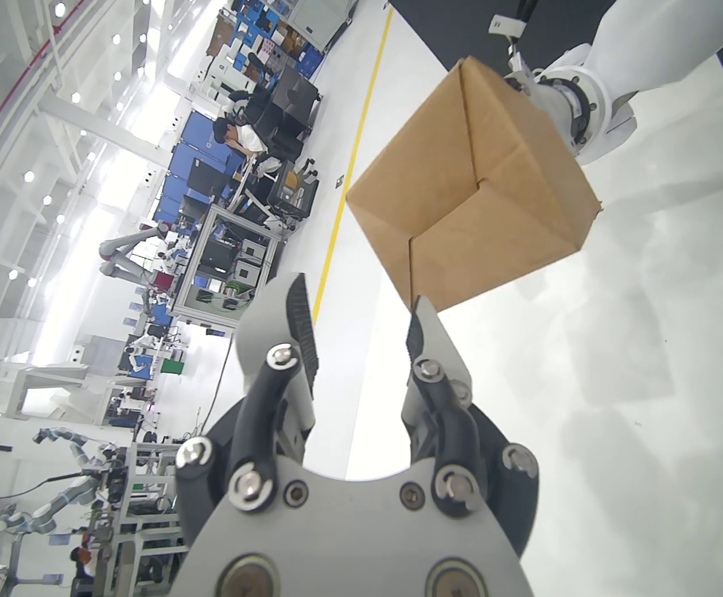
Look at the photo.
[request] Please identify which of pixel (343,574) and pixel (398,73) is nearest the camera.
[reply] Should be pixel (343,574).
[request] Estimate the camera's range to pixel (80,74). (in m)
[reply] It's about 5.14 m away.
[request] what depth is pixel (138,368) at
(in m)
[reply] Its depth is about 6.46 m.
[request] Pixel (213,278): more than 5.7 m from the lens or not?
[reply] No
